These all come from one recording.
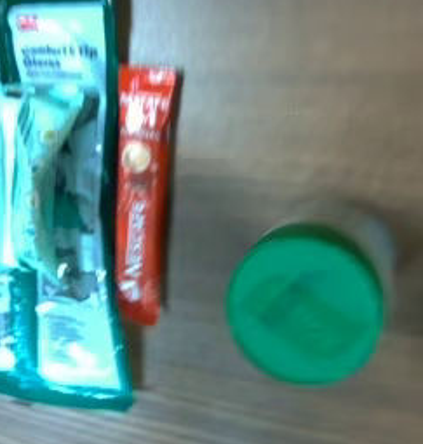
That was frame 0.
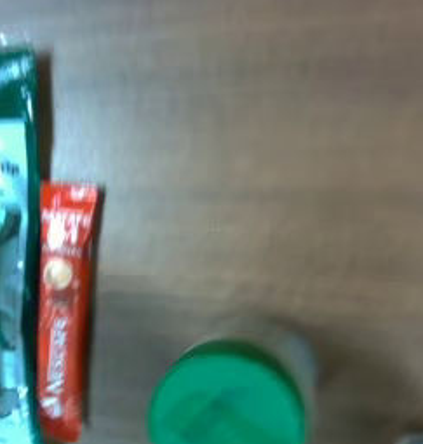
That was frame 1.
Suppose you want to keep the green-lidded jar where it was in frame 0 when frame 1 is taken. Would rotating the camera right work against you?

yes

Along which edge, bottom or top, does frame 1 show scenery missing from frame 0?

top

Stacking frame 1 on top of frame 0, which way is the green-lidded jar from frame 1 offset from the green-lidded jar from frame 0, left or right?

left

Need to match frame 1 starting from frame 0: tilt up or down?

up

